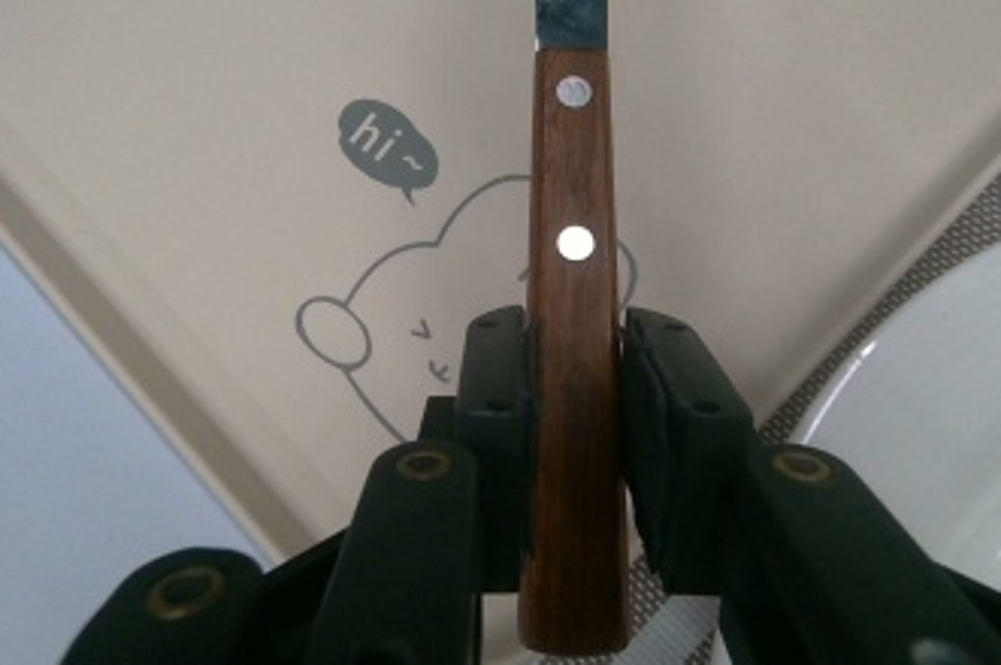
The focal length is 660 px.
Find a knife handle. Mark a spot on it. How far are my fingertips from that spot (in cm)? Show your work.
Where the fingertips would meet: at (574, 385), depth ≈ 11.2 cm
Knife handle: at (573, 596), depth ≈ 8.7 cm
Ahead = object depth - fingertip depth = 8.7 - 11.2 = -2.5 cm
Right of the fingertips ≈ -0.2 cm
Down from the fingertips ≈ 2.7 cm
Straight-line distance = √(ahead² + right² + down²) = √((-2.5)² + (-0.2)² + 2.7²) = 3.7 cm
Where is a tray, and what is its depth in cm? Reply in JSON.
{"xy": [237, 155], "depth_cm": 17.2}
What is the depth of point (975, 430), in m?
0.120
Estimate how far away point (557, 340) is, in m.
0.091
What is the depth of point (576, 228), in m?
0.094
